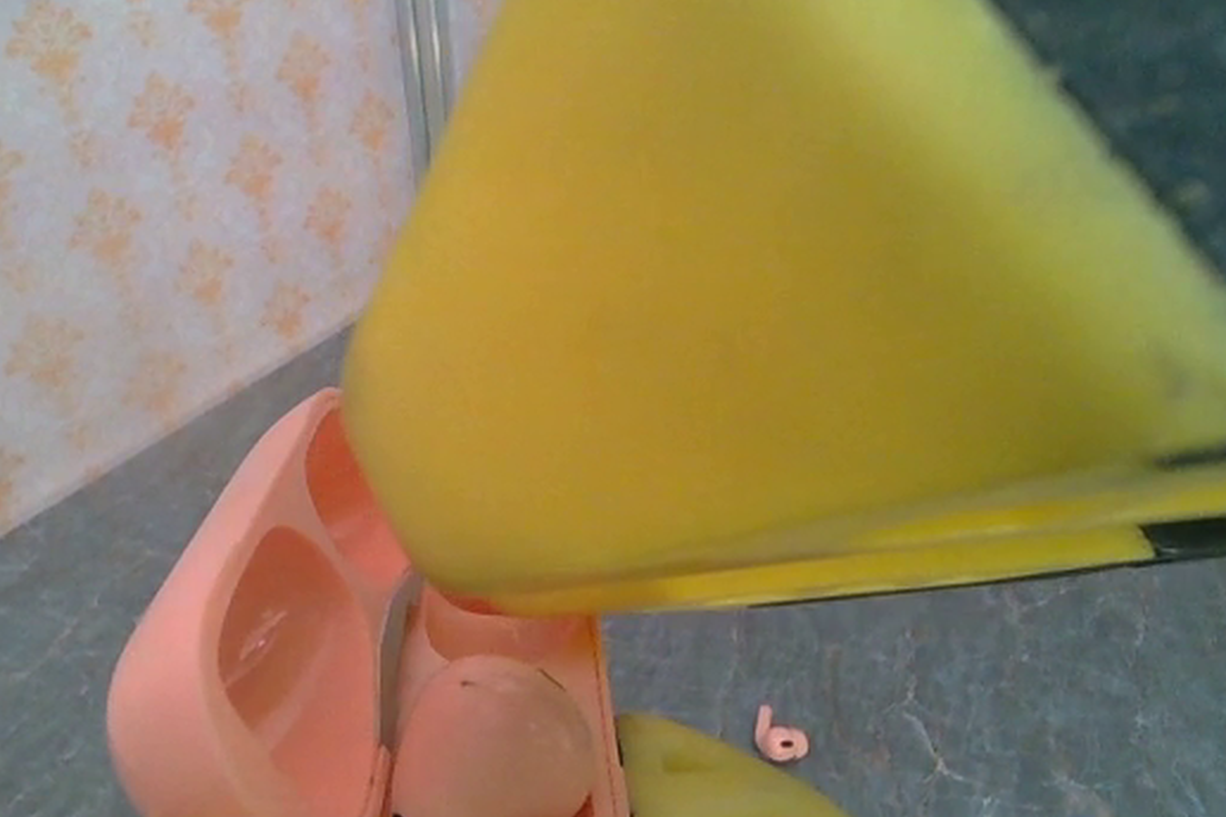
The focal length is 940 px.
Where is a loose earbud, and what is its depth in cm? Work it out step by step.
Location: (780, 735)
Edges: (756, 724), (801, 758)
Size in pixels = √((801 - 756)² + (758 - 724)²) = 56 px
Actual size ≈ 2.5 cm
Distance from the camera = focal length · actual size / size in pixels = 940 · 2.5 / 56 = 42.0 cm
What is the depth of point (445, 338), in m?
0.051
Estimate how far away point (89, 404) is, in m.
0.675
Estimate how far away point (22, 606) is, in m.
0.563
